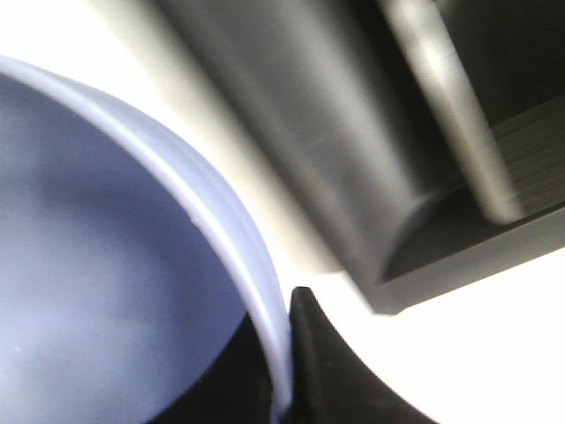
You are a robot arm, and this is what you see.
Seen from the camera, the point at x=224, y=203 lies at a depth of 10.9 cm.
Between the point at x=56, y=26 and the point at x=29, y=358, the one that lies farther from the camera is the point at x=56, y=26.
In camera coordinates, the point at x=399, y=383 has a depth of 54.2 cm.
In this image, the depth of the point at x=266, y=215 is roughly 41.0 cm.
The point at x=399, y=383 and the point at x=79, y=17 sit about 51.5 cm from each other.
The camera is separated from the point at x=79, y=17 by 31.6 cm.
